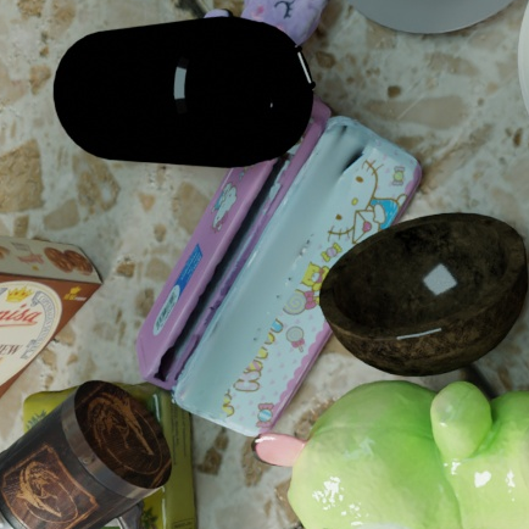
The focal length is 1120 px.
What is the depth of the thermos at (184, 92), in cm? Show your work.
Edges: (53, 92), (313, 92)
Actual span parallel to the image plane ≈ 15.7 cm
Apparent span = 313 - 53 = 260 px
Distance from the camera = focal length * actual span / apparent span = 1120 * 15.7 / 260 = 67.6 cm
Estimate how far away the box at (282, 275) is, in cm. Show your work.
Edges: (383, 137), (210, 422)
Actual span parallel to the image plane ≈ 21.7 cm
Apparent span = sqrt((383 - 210)^2 + (422 - 137)^2) = 333 px
Distance from the camera = focal length * actual span / apparent span = 1120 * 21.7 / 333 = 73.0 cm
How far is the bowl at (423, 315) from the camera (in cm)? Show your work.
Edges: (319, 293), (527, 293)
Actual span parallel to the image plane ≈ 12.1 cm
Apparent span = 527 - 319 = 208 px
Distance from the camera = focal length * actual span / apparent span = 1120 * 12.1 / 208 = 65.2 cm
